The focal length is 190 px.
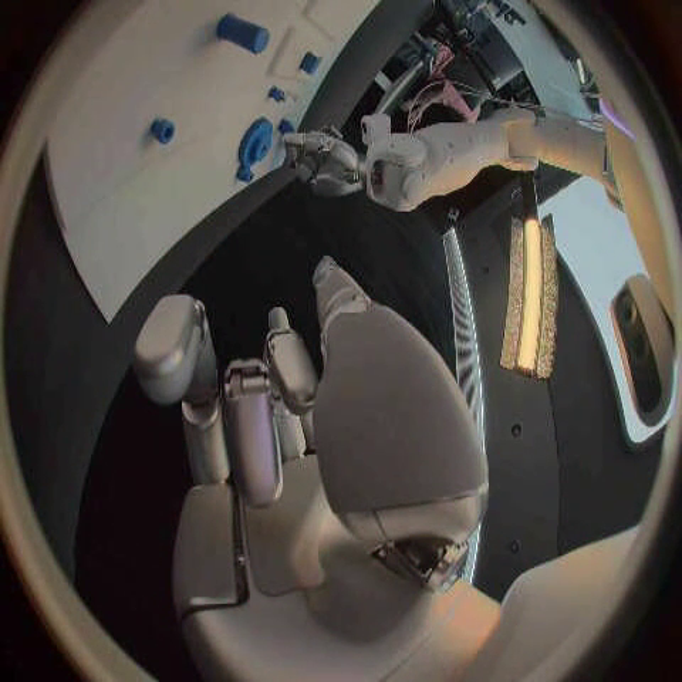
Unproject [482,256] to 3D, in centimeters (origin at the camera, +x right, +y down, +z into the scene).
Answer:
(164.2, -75.2, 168.8)

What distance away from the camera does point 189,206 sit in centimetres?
17.2

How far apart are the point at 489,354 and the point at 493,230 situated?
51.18 inches

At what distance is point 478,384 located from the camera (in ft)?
4.135

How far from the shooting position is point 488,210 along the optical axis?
1.783 meters

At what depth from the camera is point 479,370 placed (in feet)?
4.272

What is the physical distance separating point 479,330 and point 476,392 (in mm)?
485

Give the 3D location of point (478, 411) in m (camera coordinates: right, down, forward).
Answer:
(1.075, 0.426, 1.169)

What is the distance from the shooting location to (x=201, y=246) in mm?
268

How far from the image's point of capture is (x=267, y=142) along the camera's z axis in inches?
8.19

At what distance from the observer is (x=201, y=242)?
0.853 ft

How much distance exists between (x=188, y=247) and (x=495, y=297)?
2.087 m

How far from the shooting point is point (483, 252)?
1687 mm

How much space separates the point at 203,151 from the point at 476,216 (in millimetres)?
2965

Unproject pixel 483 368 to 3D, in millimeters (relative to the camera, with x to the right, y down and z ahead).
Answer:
(1201, 182, 1270)

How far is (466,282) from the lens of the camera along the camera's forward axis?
177.7 cm
